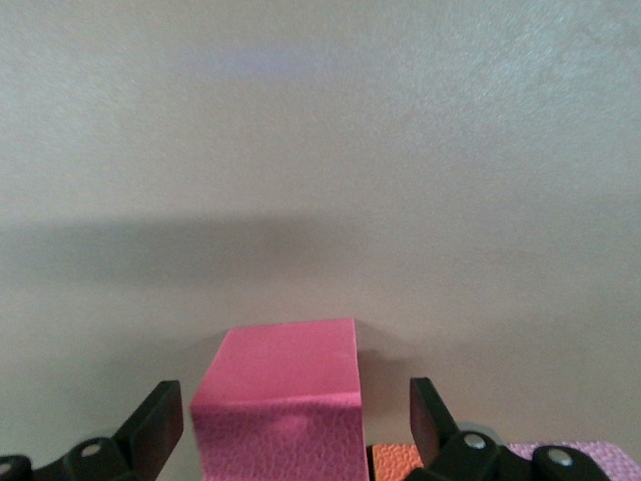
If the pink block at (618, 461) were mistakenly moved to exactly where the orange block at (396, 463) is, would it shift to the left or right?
left
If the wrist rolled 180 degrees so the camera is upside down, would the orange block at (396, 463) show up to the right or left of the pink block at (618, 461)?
right
